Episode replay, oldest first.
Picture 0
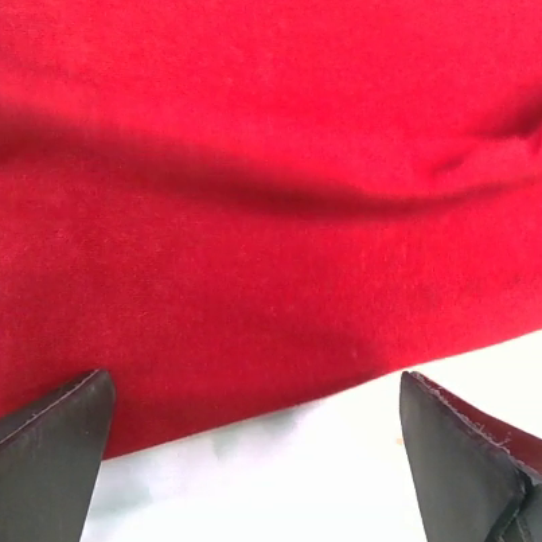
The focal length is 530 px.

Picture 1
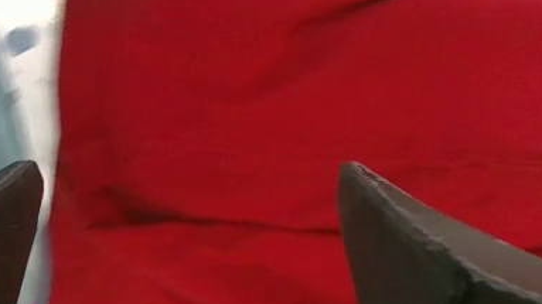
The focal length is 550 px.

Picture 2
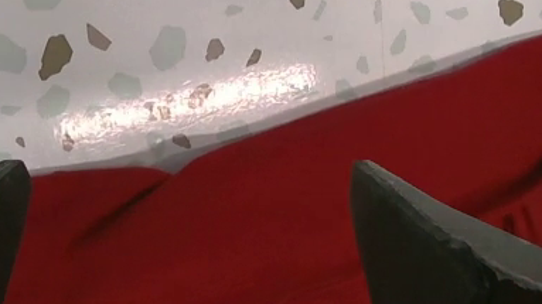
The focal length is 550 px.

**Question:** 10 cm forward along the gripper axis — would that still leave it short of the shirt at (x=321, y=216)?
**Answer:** No

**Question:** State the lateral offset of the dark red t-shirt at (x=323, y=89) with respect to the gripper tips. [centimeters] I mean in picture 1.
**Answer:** 5.9 to the right

